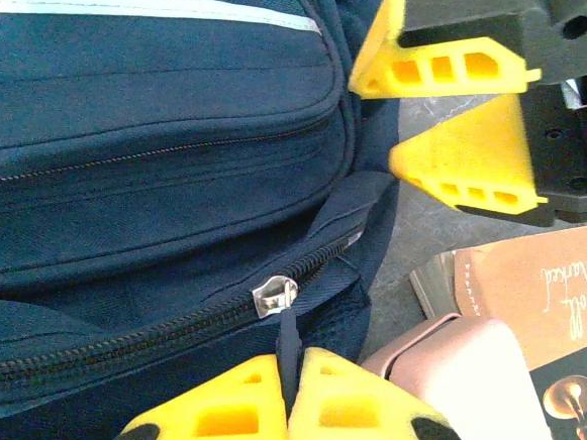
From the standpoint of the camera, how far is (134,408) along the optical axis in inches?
4.78

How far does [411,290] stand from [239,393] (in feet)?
0.514

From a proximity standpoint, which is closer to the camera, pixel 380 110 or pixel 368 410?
pixel 368 410

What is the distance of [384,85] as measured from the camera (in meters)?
0.133

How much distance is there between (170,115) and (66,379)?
3.47 inches

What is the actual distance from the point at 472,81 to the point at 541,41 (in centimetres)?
2.0

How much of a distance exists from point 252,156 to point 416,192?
123mm

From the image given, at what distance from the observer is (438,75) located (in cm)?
12.1

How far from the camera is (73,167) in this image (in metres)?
0.124

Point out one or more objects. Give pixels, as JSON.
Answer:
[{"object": "bag", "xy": [155, 136]}]

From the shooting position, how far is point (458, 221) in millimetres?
242

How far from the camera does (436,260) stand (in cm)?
19.5

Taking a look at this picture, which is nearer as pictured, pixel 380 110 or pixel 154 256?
pixel 154 256

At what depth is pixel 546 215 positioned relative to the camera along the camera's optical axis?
15.0cm

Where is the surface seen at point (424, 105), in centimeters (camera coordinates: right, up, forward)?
(9.3, 8.1, 28.2)

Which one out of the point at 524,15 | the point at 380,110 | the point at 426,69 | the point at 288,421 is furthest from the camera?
the point at 380,110

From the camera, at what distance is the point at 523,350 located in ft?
0.629

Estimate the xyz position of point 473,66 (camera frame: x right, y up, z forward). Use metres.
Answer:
(0.051, 0.044, 0.114)
